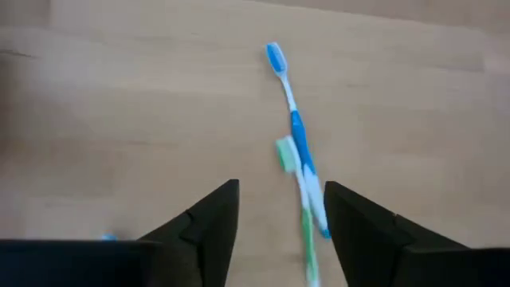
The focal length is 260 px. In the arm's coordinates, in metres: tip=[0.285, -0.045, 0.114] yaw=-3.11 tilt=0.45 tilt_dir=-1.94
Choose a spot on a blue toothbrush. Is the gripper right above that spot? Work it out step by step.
Blue toothbrush: pixel (295, 131)
Spot straight below the gripper: (243, 176)
Gap right in the image ≈ 0.046 m
Gap up in the image ≈ 0.041 m
Image right, in the arm's axes = (cos(yaw), sin(yaw)) = (cos(-3.11), sin(-3.11)) = (-1.000, -0.032)
Image up, in the arm's axes = (-sin(yaw), cos(yaw)) = (0.032, -1.000)
Move = gap right × image right + gap up × image up = 0.046 × (-1.000, -0.032) + 0.041 × (0.032, -1.000) = (-0.045, -0.042) m
Goal = tip + move = (0.285, -0.045) + (-0.045, -0.042) = (0.240, -0.087) m
Length of the move = √((-0.045)² + (-0.042)²) = 0.062 m
Lined up (within 0.02 m)? 0.062 ≥ 0.02, so no
